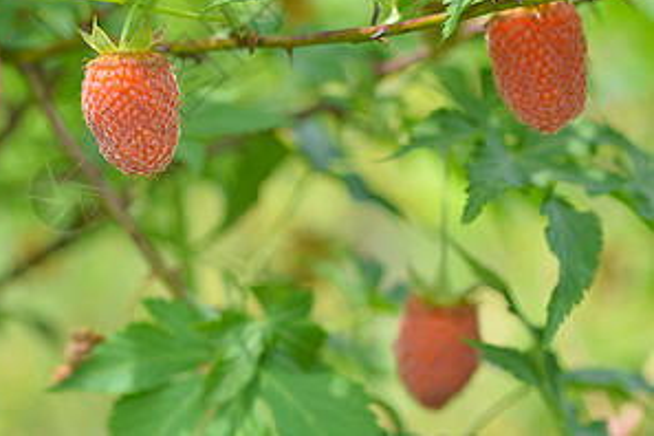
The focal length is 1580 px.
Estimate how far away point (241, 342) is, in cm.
27.6
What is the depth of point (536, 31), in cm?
23.8
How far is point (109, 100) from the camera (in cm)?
23.4
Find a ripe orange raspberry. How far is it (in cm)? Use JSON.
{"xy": [540, 62], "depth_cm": 23.7}
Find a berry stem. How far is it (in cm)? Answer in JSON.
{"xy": [104, 188], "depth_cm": 29.3}
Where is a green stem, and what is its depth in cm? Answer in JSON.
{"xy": [443, 236], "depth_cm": 29.5}
